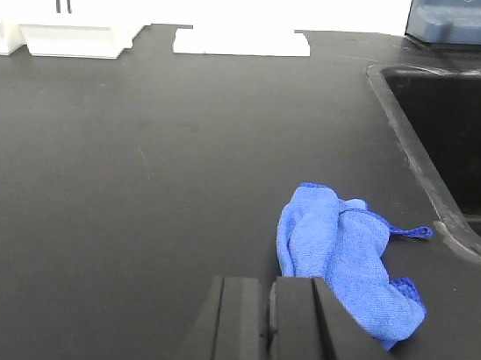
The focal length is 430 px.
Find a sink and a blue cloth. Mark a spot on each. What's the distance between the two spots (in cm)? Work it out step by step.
Sink: at (478, 137), depth ≈ 73.2 cm
Blue cloth: at (347, 260), depth ≈ 26.6 cm
Difference in the image plane ≈ 33.2 cm
Depth difference = 73.2 - 26.6 = 46.6 cm
Distance = sqrt(difference in the image plane^2 + depth difference^2) = sqrt(33.2^2 + 46.6^2) = 57.2 cm
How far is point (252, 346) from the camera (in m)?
0.087
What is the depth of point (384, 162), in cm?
44.8
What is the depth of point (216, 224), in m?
0.357
